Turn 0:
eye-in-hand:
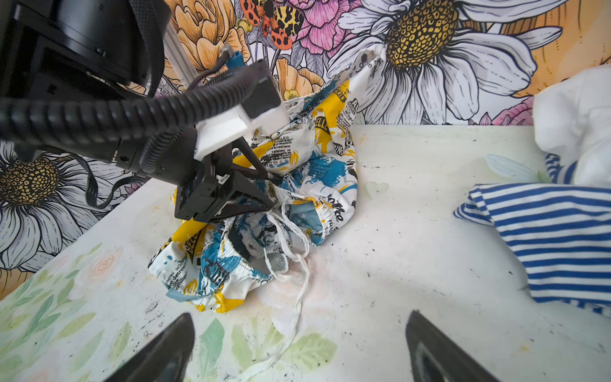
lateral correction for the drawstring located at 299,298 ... 0.2 cm to the right
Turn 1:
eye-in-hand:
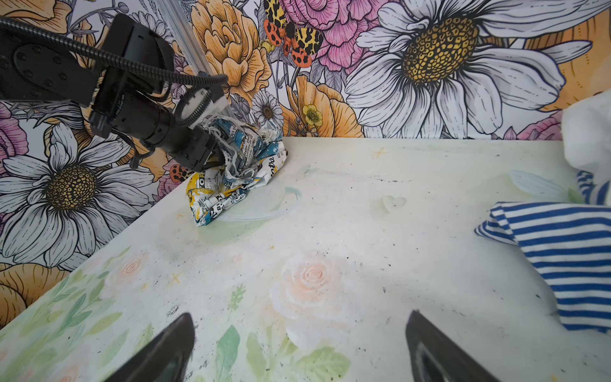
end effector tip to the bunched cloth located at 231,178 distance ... 39.1 cm
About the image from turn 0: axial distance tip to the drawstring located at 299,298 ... 11.2 cm
